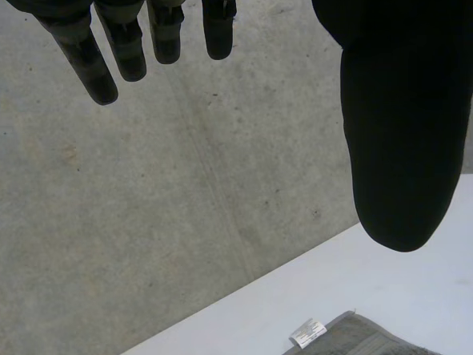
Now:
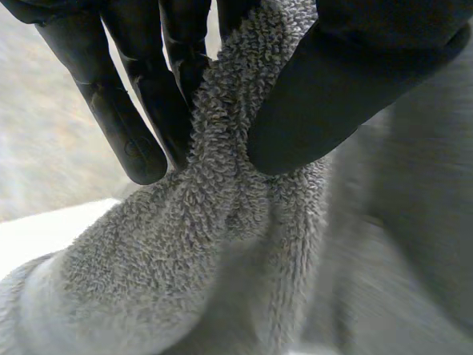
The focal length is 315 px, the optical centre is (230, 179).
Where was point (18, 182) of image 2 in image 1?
[51, 347]
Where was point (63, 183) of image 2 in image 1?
[98, 334]
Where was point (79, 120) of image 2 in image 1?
[105, 264]
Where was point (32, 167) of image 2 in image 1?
[63, 326]
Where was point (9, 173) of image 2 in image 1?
[40, 340]
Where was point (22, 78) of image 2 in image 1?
[42, 239]
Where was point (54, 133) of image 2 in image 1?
[82, 284]
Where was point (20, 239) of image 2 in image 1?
out of view
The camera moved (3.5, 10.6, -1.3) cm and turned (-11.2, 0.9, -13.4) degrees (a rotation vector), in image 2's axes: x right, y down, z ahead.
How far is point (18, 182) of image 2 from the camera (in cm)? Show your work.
Match in image 1: (51, 347)
Lens distortion: small
With the camera's turn undone = (51, 347) rotated by (11.2, -0.9, 13.4) degrees = (31, 234)
Shift in y = 234 - 182 = 52 px
Pixels from centre = 234 - 179 = 55 px
Depth = (focal length × move down - pixels from centre × move ahead) / shift = (315 × 10.6 - 55 × (-1.3)) / 52 = (3339 - (-71.5)) / 52 = 3410.5 / 52 = 65.6 cm
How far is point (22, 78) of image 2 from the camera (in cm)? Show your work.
Match in image 1: (42, 239)
Lens distortion: small
With the camera's turn undone = (42, 239) rotated by (11.2, -0.9, 13.4) degrees = (34, 132)
Shift in y = 132 - 78 = 54 px
Pixels from centre = 132 - 179 = -47 px
Depth = (focal length × move down - pixels from centre × move ahead) / shift = (315 × 10.6 - (-47) × (-1.3)) / 54 = (3339 - 61.1) / 54 = 3277.9 / 54 = 60.7 cm
